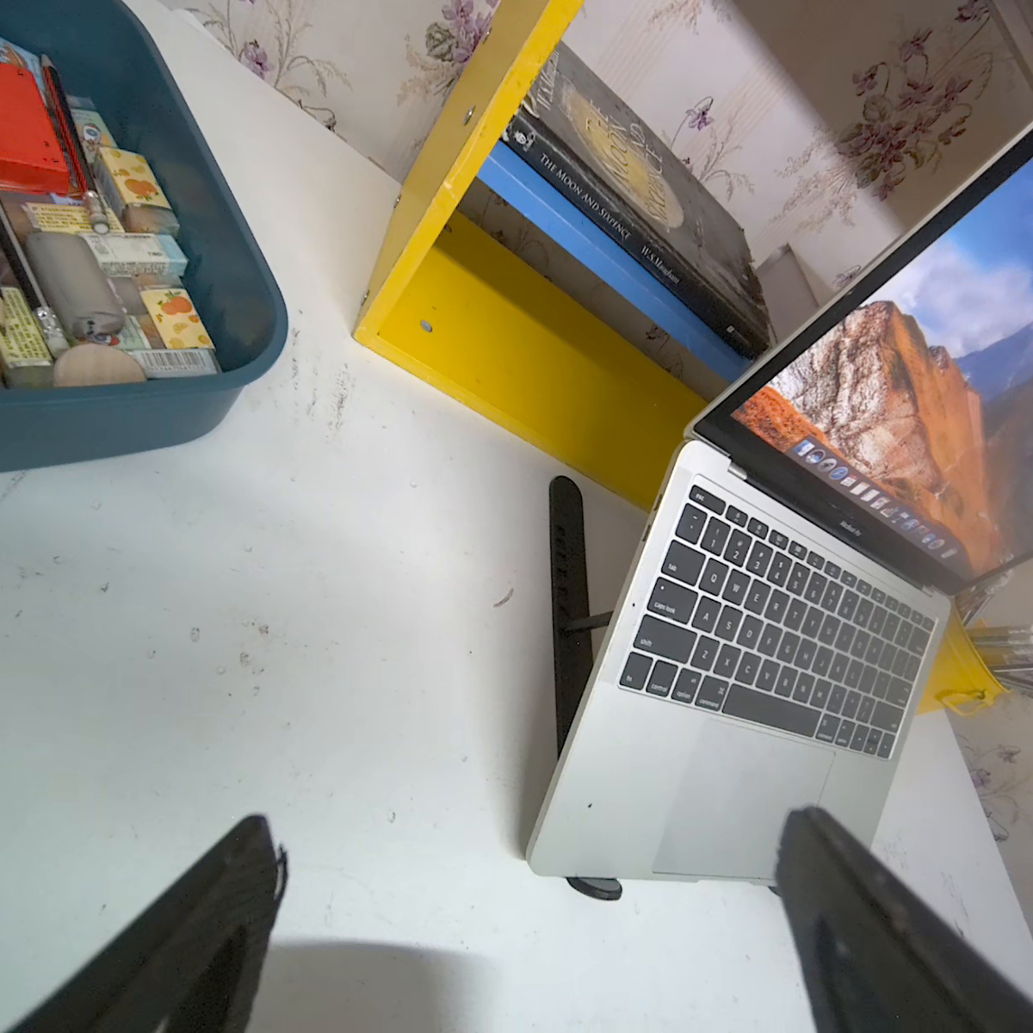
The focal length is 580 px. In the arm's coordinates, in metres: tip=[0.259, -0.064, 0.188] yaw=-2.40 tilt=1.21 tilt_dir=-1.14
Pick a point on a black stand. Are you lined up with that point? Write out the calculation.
Black stand: at (567, 543)
Where the gripper would land if lowered vertically: (222, 906)
Offset right in the image: about 0.167 m
Offset up in the image: about 0.209 m
Image right, in the arm's axes = (cos(yaw), sin(yaw)) = (cos(-2.40), sin(-2.40)) = (-0.737, -0.675)
Image up, in the arm's axes = (-sin(yaw), cos(yaw)) = (0.675, -0.737)
Move = offset right * image right + offset up * image up = 0.167 * (-0.737, -0.675) + 0.209 * (0.675, -0.737) = (0.018, -0.267) m
Goal = tip + move = (0.259, -0.064) + (0.018, -0.267) = (0.277, -0.331) m
Distance to move = sqrt(0.018^2 + (-0.267)^2) = 0.268 m
Lined up (within 0.02 m)? 0.268 >= 0.02, so no
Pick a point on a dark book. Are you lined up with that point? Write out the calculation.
Dark book: at (578, 134)
Where the gripper would land if lowered vertically: (222, 906)
Offset right in the image: about 0.048 m
Offset up in the image: about 0.347 m
Image right, in the arm's axes = (cos(yaw), sin(yaw)) = (cos(-2.40), sin(-2.40)) = (-0.737, -0.675)
Image up, in the arm's axes = (-sin(yaw), cos(yaw)) = (0.675, -0.737)
Move = offset right * image right + offset up * image up = 0.048 * (-0.737, -0.675) + 0.347 * (0.675, -0.737) = (0.199, -0.288) m
Goal = tip + move = (0.259, -0.064) + (0.199, -0.288) = (0.458, -0.352) m
Distance to move = sqrt(0.199^2 + (-0.288)^2) = 0.350 m
Lined up (within 0.02 m)? 0.350 >= 0.02, so no
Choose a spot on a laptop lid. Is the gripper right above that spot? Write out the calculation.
Laptop lid: at (1021, 378)
Where the gripper would land if lowered vertically: (222, 906)
Offset right in the image: about 0.221 m
Offset up in the image: about 0.187 m
Image right, in the arm's axes = (cos(yaw), sin(yaw)) = (cos(-2.40), sin(-2.40)) = (-0.737, -0.675)
Image up, in the arm's axes = (-sin(yaw), cos(yaw)) = (0.675, -0.737)
Move = offset right * image right + offset up * image up = 0.221 * (-0.737, -0.675) + 0.187 * (0.675, -0.737) = (-0.037, -0.287) m
Goal = tip + move = (0.259, -0.064) + (-0.037, -0.287) = (0.222, -0.351) m
Distance to move = sqrt((-0.037)^2 + (-0.287)^2) = 0.289 m
Lined up (within 0.02 m)? 0.289 >= 0.02, so no
